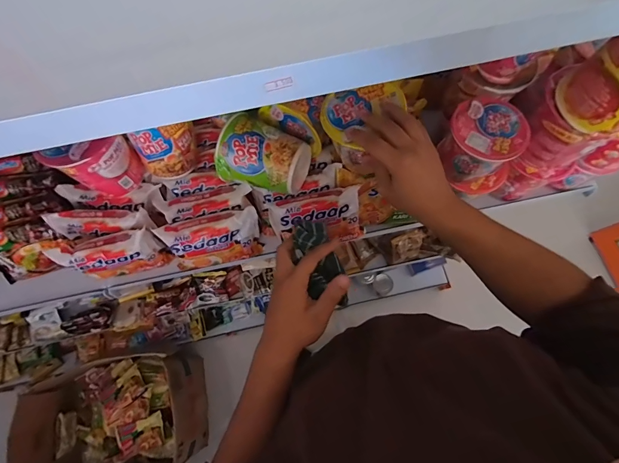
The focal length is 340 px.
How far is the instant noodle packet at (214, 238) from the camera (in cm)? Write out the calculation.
Endpoints: (154, 234), (256, 212)
Physical size ≈ 16.6 cm
Size in pixels = √((256 − 154)² + (234 − 212)²) = 104 px
Distance from the camera = focal length × physical size / size in pixels = 340 × 16.6 / 104 = 54.3 cm
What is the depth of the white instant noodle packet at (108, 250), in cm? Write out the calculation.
Endpoints: (44, 251), (173, 257)
Physical size ≈ 20.3 cm
Size in pixels = √((173 − 44)² + (257 − 251)²) = 129 px
Distance from the camera = focal length × physical size / size in pixels = 340 × 20.3 / 129 = 53.5 cm
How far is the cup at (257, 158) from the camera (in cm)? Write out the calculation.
Endpoints: (216, 143), (310, 164)
Physical size ≈ 13.9 cm
Size in pixels = √((310 − 216)² + (164 − 143)²) = 96 px
Distance from the camera = focal length × physical size / size in pixels = 340 × 13.9 / 96 = 49.2 cm
